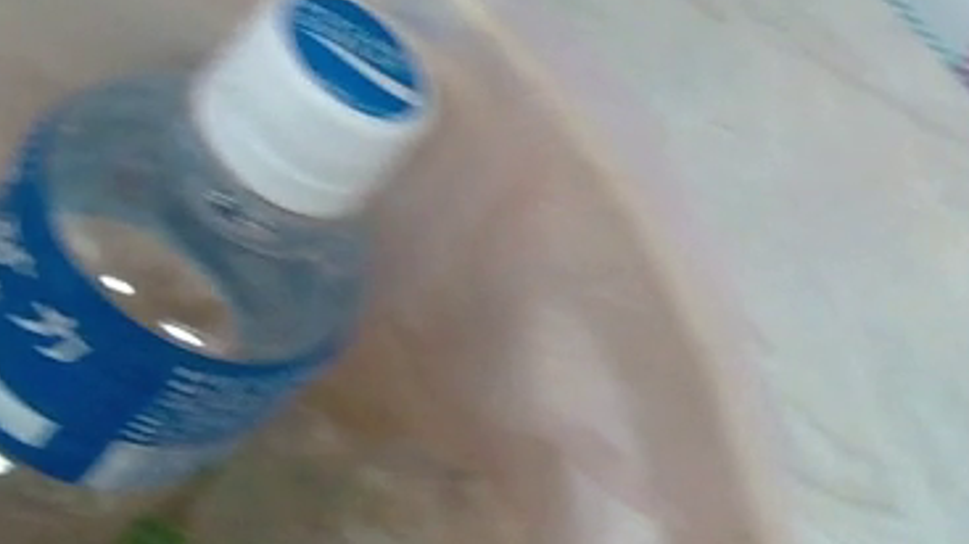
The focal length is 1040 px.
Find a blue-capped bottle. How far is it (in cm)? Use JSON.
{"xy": [159, 275], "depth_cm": 16.0}
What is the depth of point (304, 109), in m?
0.153
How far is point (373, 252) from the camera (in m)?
0.208
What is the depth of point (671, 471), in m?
0.157
